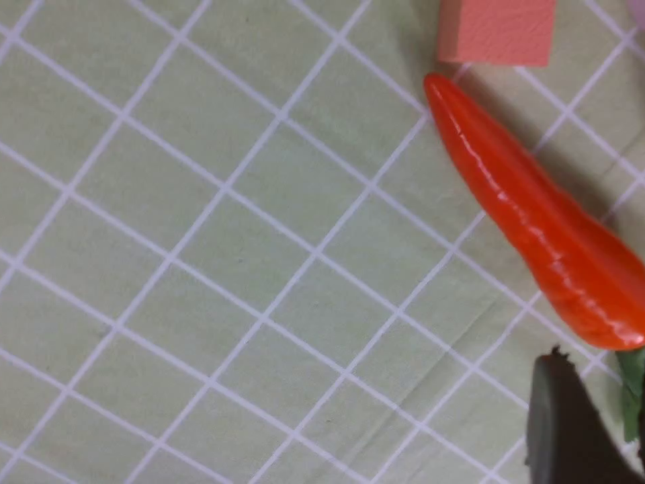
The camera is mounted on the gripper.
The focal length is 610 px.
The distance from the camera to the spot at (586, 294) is 10 inches.
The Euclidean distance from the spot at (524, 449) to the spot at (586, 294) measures 4 inches.
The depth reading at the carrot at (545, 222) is 10 inches.
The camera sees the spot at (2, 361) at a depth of 11 inches.
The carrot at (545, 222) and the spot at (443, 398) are 4 inches apart.
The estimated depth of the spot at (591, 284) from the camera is 10 inches.
